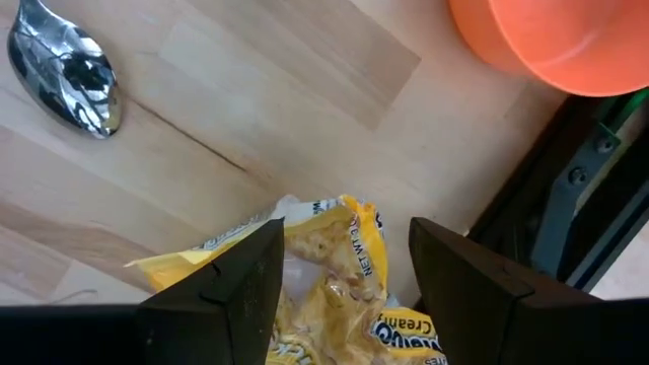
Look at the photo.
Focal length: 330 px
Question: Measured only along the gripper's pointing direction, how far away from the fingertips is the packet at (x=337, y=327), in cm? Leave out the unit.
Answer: 0.7

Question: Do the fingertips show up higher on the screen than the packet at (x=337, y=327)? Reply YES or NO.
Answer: YES

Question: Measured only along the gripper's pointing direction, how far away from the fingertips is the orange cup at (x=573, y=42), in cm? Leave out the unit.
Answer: 9.0

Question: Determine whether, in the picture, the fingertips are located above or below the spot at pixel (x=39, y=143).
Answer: below

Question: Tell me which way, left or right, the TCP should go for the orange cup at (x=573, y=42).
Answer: right

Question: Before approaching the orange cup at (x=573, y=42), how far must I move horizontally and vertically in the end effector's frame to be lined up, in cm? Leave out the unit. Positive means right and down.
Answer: (12.0, -6.4)

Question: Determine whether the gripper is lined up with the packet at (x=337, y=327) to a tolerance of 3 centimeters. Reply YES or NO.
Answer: NO

